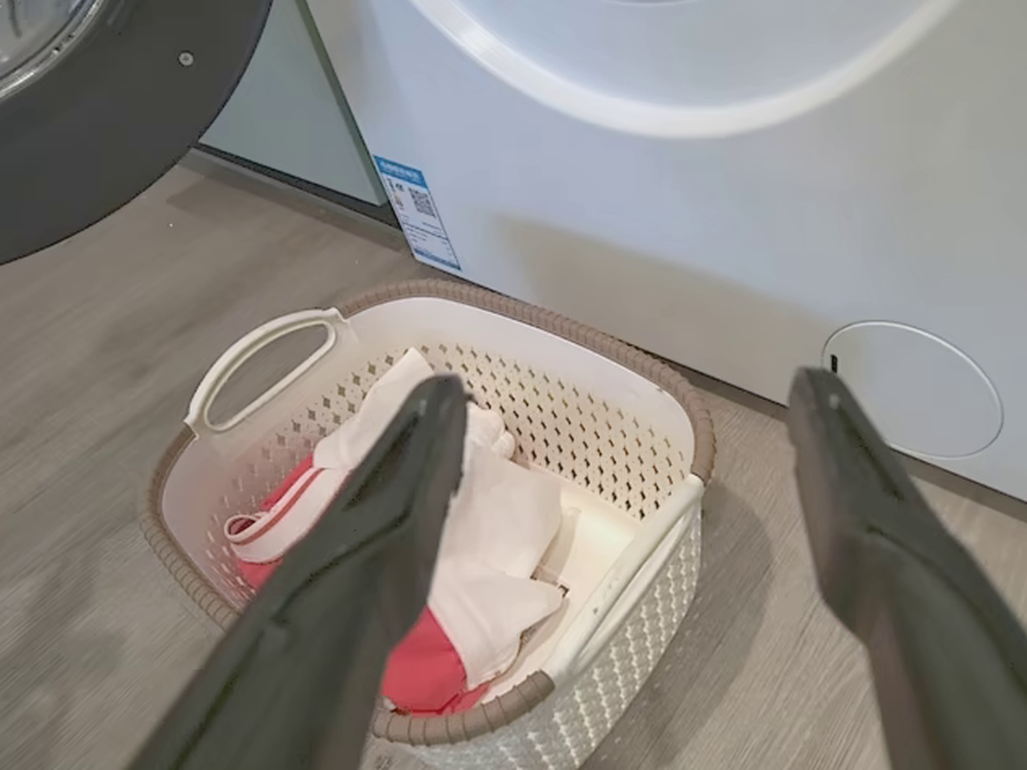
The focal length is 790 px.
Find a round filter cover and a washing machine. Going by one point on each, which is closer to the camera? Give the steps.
Round filter cover: pixel (912, 389), depth ≈ 47.8 cm
Washing machine: pixel (879, 88), depth ≈ 36.4 cm
Comparison: 36.4 < 47.8
Closer: washing machine
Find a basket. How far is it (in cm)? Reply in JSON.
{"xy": [587, 687], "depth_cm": 34.0}
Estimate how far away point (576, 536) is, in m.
0.528
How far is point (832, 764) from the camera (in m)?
0.412
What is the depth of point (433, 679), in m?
0.422
